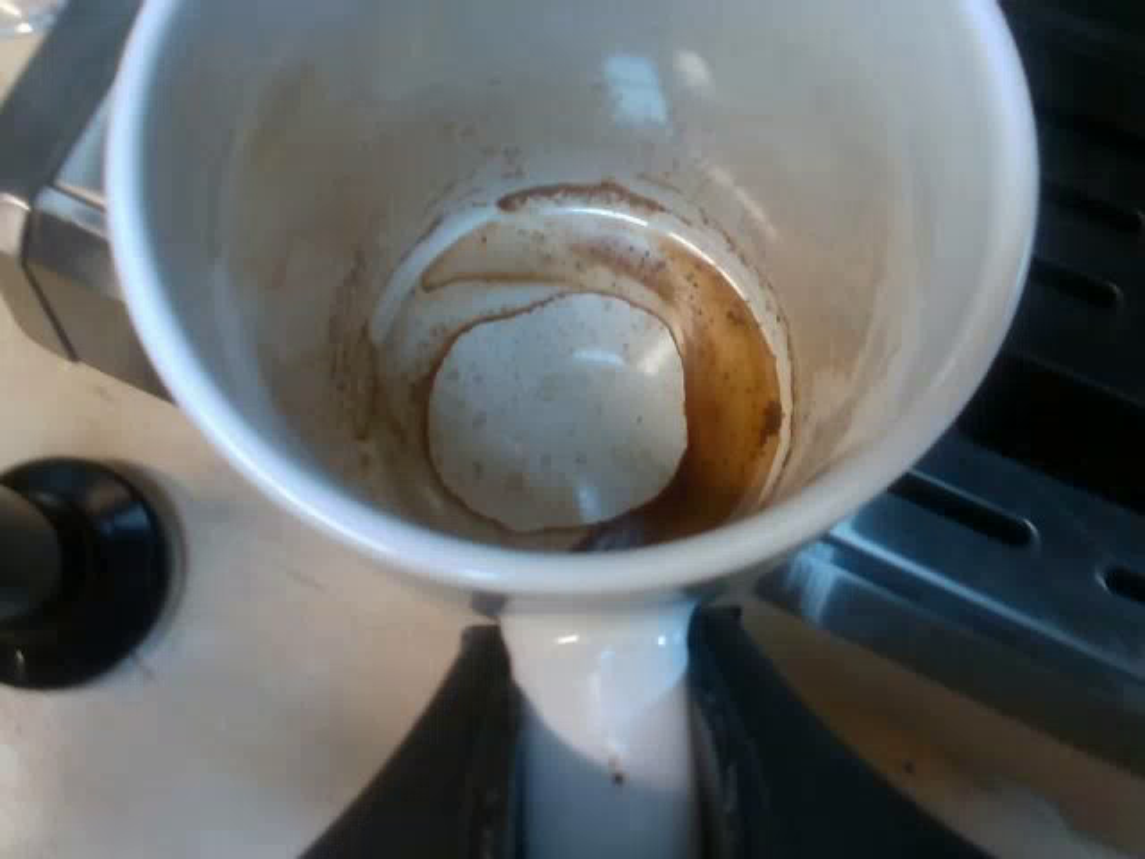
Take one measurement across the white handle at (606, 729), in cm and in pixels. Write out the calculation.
Actual span ≈ 1.5 cm
Edges: (523, 731), (689, 728)
Span in pixels = √((689 - 523)² + (731 - 728)²) = 166 px
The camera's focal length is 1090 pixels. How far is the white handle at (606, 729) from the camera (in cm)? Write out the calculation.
Depth = focal length × actual span / span in pixels = 1090 × 1.5 / 166 = 9.8 cm
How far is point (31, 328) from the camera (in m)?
0.234
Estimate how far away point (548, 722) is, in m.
0.094
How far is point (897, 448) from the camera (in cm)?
8.8
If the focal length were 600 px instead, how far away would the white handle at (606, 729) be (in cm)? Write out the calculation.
Depth = focal length × actual span / span in pixels = 600 × 1.5 / 166 = 5.4 cm
